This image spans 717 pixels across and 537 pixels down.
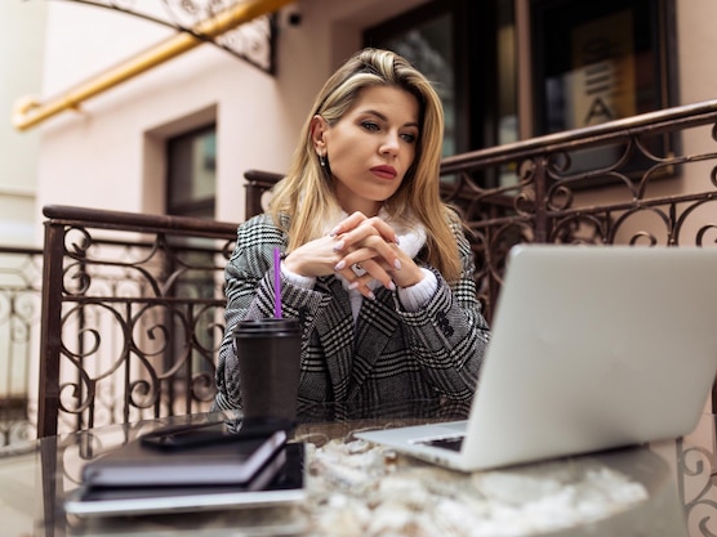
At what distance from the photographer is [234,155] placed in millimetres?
4300

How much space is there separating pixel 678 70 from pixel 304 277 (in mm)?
2049

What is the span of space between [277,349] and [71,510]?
0.36 meters

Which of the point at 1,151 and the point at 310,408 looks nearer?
the point at 310,408

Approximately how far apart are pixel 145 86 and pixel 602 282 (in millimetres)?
5019

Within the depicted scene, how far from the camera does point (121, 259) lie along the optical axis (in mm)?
4863

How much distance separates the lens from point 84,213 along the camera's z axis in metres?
1.60

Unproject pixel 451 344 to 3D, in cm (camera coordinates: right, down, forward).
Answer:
(16, 13, 114)

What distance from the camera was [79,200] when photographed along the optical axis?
18.5 ft

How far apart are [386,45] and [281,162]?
90 cm

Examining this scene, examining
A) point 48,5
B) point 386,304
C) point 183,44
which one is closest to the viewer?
point 386,304

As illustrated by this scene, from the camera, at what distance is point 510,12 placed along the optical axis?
3217 mm

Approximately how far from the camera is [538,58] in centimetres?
294

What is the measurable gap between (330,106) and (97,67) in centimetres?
495

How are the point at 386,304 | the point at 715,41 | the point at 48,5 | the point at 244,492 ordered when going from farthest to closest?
the point at 48,5 → the point at 715,41 → the point at 386,304 → the point at 244,492

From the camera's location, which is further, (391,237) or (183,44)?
(183,44)

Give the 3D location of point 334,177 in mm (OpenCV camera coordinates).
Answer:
(-47, -182, 1363)

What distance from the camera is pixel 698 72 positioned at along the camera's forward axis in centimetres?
247

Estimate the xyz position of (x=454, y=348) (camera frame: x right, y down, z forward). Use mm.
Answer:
(161, 134, 1147)

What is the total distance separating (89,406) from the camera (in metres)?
1.77

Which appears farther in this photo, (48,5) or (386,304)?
(48,5)

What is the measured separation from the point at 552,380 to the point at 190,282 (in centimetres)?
380

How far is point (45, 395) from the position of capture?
155 cm
